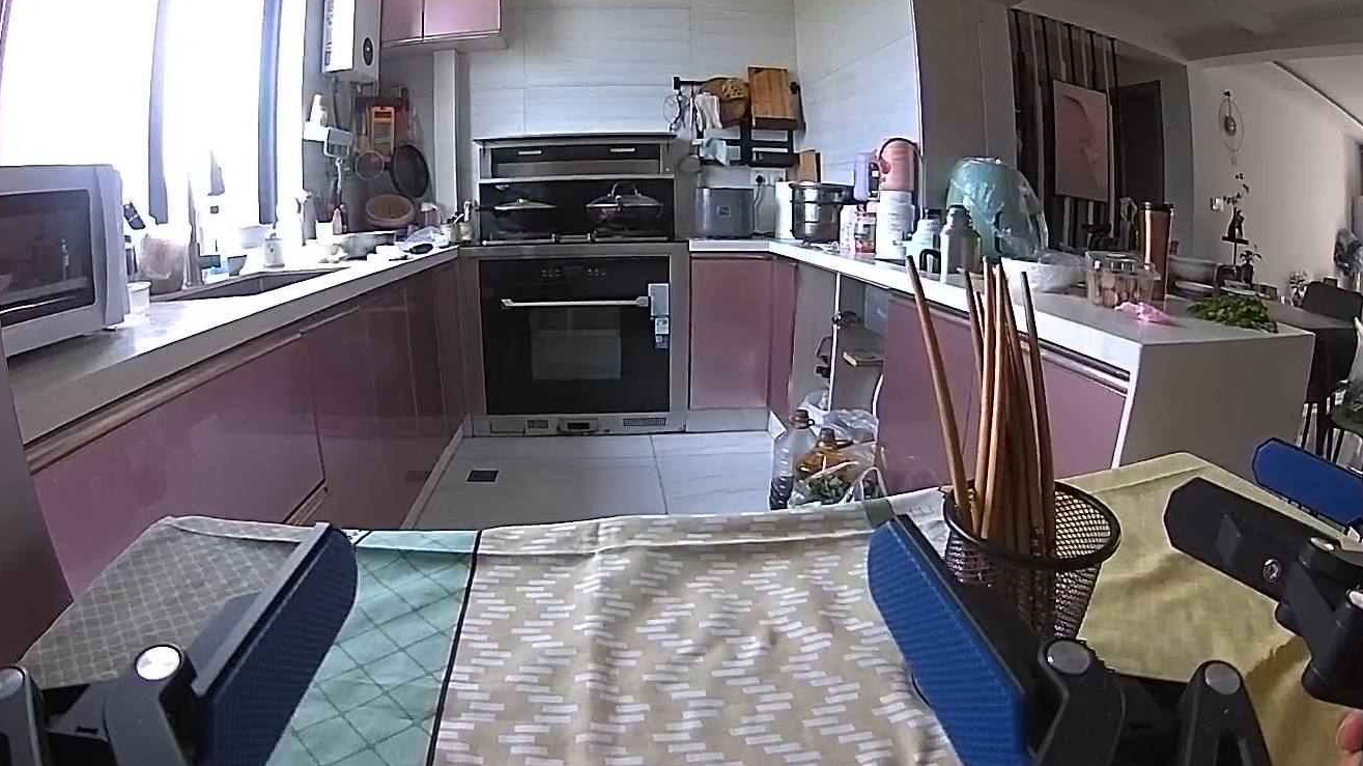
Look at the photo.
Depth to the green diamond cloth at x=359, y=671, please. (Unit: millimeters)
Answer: 279 mm
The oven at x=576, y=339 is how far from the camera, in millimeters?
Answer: 2554 mm
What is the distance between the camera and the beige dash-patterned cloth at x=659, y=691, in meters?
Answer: 0.276 m
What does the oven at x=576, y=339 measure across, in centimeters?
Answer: 86.5 cm
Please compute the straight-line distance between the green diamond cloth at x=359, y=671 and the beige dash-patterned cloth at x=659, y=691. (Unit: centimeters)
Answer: 15.3 cm
